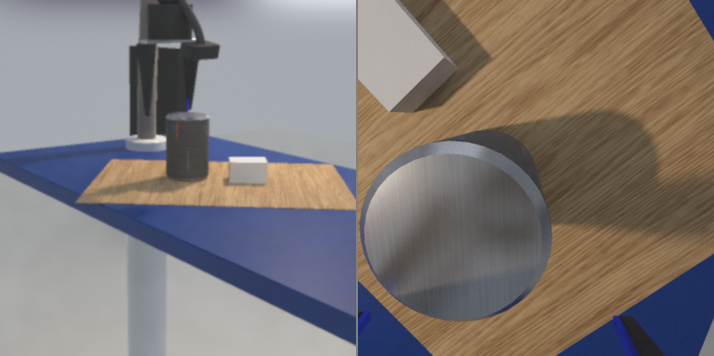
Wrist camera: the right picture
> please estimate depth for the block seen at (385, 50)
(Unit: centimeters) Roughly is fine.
about 15 cm
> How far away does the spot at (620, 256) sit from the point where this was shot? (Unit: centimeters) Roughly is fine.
about 23 cm
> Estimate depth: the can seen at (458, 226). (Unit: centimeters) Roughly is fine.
about 10 cm
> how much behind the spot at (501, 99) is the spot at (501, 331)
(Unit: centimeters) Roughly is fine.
about 4 cm
